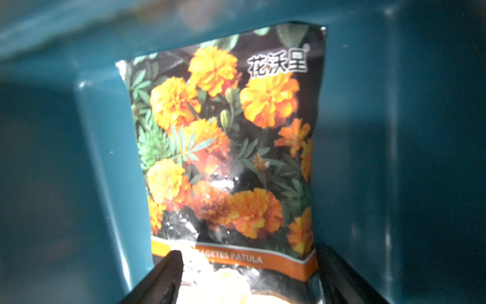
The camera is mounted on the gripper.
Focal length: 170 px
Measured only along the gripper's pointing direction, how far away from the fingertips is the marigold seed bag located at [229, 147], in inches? 0.6
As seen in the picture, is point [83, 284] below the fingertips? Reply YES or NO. YES
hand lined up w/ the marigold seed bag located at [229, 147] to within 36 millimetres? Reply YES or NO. NO
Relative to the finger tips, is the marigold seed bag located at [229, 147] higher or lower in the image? higher
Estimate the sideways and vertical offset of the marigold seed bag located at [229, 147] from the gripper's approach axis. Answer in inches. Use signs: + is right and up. (-0.3, 2.1)
